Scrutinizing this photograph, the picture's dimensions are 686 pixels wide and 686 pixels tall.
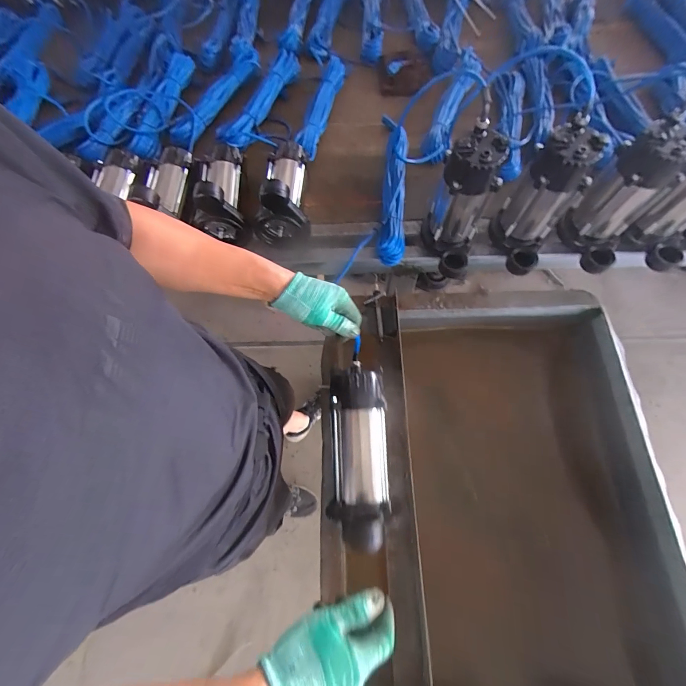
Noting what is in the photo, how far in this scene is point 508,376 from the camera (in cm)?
73.7

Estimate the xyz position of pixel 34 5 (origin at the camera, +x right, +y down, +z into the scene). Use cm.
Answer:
(-93.9, -102.8, 99.6)

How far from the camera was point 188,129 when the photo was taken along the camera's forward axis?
2.793 feet

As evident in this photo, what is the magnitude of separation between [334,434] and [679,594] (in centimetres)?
64.8

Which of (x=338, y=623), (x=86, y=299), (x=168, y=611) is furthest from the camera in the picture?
(x=168, y=611)

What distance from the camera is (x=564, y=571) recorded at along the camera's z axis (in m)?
0.64

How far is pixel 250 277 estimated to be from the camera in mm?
447

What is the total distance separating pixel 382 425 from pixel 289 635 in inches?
10.47

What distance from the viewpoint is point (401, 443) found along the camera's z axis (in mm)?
598

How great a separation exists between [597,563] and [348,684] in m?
0.58

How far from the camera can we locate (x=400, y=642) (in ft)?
1.61

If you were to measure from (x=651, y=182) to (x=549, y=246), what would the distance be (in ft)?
0.63

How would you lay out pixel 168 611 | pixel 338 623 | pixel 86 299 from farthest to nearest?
pixel 168 611
pixel 338 623
pixel 86 299

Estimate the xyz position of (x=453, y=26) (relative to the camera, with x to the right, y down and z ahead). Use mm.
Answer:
(341, -974, 1005)

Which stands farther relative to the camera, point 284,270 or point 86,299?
point 284,270

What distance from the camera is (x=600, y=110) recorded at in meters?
0.72

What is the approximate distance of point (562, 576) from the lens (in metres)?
0.64

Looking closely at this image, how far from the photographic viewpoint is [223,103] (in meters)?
1.20

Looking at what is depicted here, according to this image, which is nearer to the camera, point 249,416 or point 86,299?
point 86,299

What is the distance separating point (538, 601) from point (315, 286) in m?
0.74

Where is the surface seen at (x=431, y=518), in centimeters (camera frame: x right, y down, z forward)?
(20.6, 40.8, 76.0)

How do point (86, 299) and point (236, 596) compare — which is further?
point (236, 596)

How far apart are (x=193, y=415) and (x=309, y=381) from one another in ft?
3.88
